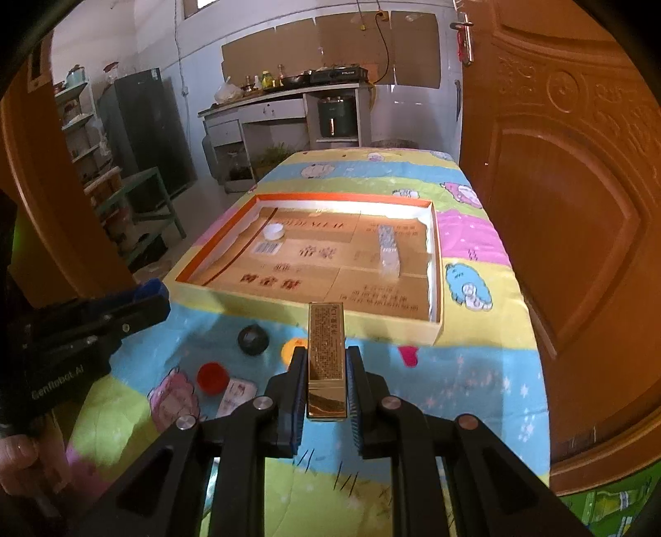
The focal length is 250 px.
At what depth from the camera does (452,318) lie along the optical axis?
236mm

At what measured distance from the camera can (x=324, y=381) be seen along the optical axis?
0.11 metres

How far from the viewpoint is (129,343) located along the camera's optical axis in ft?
0.82

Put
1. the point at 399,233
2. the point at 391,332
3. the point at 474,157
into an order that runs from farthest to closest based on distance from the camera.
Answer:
the point at 474,157 > the point at 399,233 > the point at 391,332

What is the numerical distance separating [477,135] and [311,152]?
525 millimetres

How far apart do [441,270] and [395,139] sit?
188.6 cm

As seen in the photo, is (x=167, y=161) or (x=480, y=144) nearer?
(x=480, y=144)

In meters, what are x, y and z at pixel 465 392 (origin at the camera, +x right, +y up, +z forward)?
(0.117, -0.088, 0.181)

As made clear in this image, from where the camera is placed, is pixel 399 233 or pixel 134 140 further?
pixel 134 140

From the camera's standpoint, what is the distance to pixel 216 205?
6.039 feet

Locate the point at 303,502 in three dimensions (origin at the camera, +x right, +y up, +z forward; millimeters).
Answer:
(-18, -156, 135)

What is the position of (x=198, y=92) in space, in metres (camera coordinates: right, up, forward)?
(-1.303, 1.967, 1.715)

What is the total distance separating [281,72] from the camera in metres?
1.48

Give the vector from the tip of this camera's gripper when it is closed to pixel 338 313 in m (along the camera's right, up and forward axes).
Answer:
(0.004, 0.024, 0.001)

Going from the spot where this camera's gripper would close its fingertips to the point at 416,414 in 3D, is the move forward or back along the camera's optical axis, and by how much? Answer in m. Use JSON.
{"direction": "back", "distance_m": 0.056}

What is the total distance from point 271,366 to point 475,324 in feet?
0.68

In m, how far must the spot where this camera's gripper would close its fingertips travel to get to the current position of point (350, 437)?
0.09

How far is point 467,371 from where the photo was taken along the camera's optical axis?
19.3 cm

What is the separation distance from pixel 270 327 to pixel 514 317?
0.867 ft

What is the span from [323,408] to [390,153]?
0.71m

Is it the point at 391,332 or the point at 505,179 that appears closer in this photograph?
the point at 391,332

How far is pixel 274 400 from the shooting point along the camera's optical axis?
82 mm

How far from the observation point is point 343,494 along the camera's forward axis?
138mm

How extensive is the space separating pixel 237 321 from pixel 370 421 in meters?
0.22

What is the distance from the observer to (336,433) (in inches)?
6.85

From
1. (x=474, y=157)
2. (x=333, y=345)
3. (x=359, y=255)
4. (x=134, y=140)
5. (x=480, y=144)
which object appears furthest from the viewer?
(x=134, y=140)

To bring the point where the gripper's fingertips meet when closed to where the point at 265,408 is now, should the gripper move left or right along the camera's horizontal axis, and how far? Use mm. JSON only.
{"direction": "left", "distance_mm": 22}
